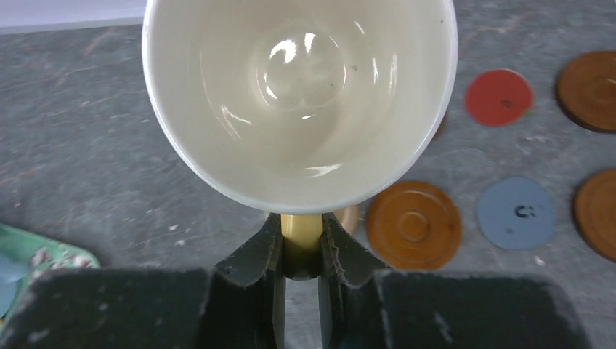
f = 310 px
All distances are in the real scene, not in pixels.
the spot at pixel (119, 229) / the spot at pixel (595, 137) distance: 25 in
the spot at pixel (349, 61) camera range: 4 in
distance camera to the spot at pixel (240, 137): 4 in
the spot at pixel (119, 229) behind the spot at pixel (591, 321) (depth): 4 in
further back: the spot at pixel (274, 221) or the spot at pixel (595, 137): the spot at pixel (595, 137)
measured depth of the spot at pixel (440, 44): 3 in
estimated 3D distance, the spot at pixel (349, 61) to the spot at pixel (591, 321): 16 in
